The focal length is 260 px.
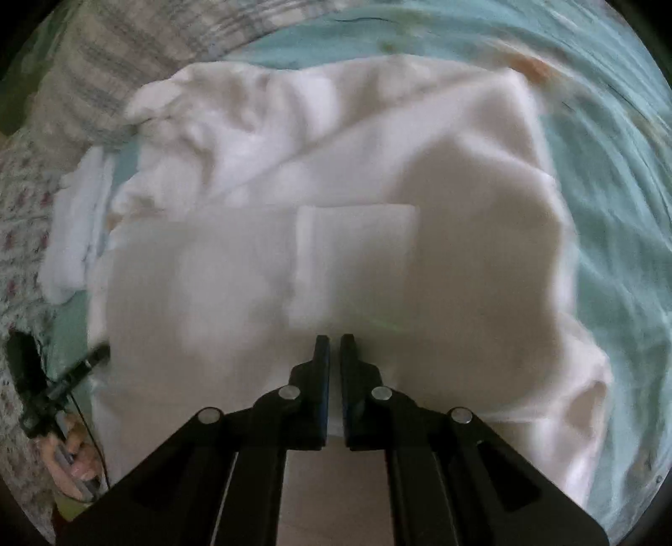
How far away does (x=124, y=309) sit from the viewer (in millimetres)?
214

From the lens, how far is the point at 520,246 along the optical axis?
0.099 meters

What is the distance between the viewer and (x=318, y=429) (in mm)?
70

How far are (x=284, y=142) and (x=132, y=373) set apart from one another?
0.269 m

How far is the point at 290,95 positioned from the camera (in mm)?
186

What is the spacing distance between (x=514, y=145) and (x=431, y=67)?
0.323 ft

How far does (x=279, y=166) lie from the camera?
0.591ft

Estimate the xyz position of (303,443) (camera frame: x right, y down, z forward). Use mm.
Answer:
(-9, 52, 67)

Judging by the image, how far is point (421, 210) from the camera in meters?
0.133

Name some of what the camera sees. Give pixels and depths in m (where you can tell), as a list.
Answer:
- large cream-white garment (462, 251): 0.121 m
- teal floral bedsheet (622, 211)
- floral quilt (20, 218)

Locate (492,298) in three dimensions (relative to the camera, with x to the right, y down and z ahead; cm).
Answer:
(7.8, 1.1, 11.0)

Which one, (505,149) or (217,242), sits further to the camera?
(217,242)

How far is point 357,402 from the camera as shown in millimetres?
79

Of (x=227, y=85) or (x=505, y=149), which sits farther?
(x=227, y=85)

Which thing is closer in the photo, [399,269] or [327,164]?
[399,269]

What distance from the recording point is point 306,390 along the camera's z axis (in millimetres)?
86

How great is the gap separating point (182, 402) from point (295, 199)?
18.2 cm

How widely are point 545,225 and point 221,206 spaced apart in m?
0.223
